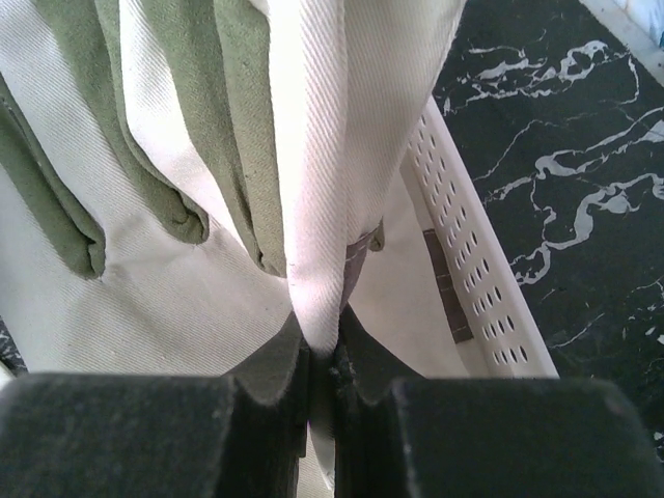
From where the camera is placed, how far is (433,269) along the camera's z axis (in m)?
0.26

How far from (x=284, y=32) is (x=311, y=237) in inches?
1.54

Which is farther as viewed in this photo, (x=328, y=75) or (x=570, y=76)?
(x=570, y=76)

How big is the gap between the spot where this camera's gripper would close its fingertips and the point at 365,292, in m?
0.10

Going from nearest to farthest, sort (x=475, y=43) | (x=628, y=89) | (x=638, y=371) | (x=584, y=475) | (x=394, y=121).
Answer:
(x=584, y=475) < (x=394, y=121) < (x=638, y=371) < (x=628, y=89) < (x=475, y=43)

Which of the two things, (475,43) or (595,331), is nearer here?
(595,331)

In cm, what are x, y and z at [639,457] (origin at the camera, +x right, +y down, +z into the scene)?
(2.3, 1.5, 3.0)

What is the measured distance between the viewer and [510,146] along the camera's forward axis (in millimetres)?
291

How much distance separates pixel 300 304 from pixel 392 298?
16.4 cm

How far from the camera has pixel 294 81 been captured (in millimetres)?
75

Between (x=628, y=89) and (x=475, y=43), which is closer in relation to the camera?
(x=628, y=89)

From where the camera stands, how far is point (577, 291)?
256 mm

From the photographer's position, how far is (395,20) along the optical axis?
0.09m

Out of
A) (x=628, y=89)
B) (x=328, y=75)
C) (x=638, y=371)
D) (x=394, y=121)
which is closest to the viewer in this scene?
(x=328, y=75)

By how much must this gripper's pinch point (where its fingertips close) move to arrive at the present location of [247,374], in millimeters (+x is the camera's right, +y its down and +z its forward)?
(-14, 4, -69)

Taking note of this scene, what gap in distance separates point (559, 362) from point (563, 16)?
265 millimetres

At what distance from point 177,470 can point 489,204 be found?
0.28m

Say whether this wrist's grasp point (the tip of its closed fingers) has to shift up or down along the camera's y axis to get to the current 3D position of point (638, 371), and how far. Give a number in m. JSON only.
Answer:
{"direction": "down", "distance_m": 0.051}

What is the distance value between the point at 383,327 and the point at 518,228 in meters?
0.12

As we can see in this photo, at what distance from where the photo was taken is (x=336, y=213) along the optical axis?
0.283 ft

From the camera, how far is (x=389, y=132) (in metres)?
0.10

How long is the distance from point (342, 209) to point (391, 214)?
185 millimetres

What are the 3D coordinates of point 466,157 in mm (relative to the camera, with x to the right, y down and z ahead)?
(97, -70, 294)

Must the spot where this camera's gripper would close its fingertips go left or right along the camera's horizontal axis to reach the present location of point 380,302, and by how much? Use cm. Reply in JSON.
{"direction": "right", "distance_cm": 3.2}

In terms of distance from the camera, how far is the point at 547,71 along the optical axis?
0.994ft

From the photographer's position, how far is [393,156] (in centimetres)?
10.4

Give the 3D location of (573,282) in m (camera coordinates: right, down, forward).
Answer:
(0.154, 0.019, 0.258)
